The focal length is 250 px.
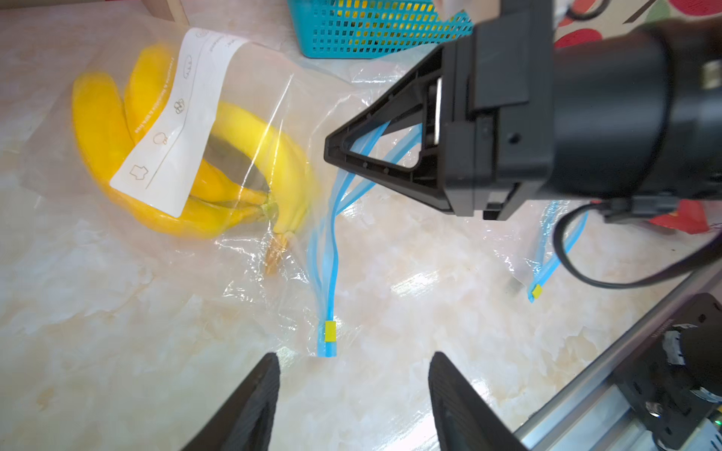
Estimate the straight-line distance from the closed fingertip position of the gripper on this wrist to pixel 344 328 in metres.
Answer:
0.16

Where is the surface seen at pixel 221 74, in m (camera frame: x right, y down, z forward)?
(-0.088, -0.090, 0.165)

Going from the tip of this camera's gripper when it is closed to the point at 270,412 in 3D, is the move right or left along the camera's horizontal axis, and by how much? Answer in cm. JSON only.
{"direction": "left", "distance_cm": 2.9}

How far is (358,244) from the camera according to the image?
287 mm

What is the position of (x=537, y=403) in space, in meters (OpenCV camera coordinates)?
(0.178, 0.167, 0.247)

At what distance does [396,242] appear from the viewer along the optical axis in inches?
11.59

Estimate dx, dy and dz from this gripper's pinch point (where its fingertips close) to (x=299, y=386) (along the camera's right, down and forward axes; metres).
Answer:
(-0.050, 0.087, 0.128)

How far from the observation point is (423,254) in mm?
293

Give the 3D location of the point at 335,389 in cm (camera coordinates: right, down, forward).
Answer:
(-1.9, 14.2, 22.7)

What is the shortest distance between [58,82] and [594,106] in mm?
524

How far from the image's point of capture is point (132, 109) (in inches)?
7.60

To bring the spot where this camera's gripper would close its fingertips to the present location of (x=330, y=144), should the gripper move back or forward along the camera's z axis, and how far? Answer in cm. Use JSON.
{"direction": "forward", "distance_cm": 4.4}

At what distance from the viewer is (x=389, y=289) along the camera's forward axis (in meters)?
0.27

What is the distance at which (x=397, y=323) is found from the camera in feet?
0.85

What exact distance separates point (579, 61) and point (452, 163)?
5.1 cm

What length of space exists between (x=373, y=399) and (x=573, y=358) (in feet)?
0.73

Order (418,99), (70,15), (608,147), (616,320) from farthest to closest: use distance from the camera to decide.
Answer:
(70,15) → (616,320) → (418,99) → (608,147)

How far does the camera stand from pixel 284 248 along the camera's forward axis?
267 mm

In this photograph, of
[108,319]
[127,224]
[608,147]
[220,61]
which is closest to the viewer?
[608,147]

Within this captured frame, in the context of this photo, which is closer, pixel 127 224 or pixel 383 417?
pixel 383 417

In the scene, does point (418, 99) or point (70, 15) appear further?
point (70, 15)

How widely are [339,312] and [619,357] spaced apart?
310mm

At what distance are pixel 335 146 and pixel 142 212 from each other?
0.471ft

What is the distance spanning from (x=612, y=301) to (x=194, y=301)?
0.47 metres

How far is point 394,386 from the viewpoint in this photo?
234 mm

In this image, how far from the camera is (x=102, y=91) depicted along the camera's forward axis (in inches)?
8.01
